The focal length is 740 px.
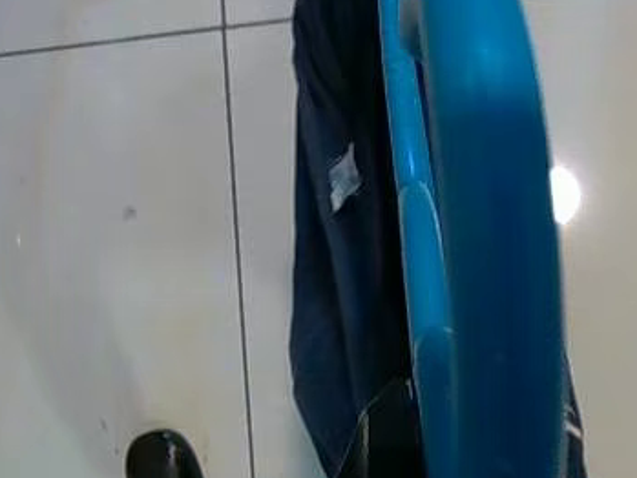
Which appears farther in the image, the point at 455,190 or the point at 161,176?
the point at 161,176

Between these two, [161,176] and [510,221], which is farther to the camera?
[161,176]

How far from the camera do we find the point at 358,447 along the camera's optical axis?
0.08 meters

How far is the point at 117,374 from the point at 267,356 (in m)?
0.15

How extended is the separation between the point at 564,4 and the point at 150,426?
0.55m

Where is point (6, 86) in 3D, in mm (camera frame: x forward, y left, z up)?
(749, 303, 147)

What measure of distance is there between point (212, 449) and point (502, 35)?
674mm

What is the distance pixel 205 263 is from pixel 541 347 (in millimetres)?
647

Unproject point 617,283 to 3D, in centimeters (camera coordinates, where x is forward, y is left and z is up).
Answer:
(62.9, -26.5, -3.9)

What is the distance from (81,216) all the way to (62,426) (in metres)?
0.20

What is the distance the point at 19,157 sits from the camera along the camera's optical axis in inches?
28.98

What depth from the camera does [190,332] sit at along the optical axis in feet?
2.26

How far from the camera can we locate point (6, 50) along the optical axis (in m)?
0.75

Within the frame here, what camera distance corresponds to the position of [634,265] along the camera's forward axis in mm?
629

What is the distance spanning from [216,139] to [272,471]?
0.32 meters

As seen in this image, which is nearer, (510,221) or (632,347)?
(510,221)

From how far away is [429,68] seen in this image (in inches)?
2.40

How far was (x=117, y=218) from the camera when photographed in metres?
0.71

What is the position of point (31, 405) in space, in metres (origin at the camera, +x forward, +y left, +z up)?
(0.719, 0.277, -0.163)

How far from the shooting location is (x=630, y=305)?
2.058ft

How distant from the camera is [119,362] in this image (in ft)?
2.30
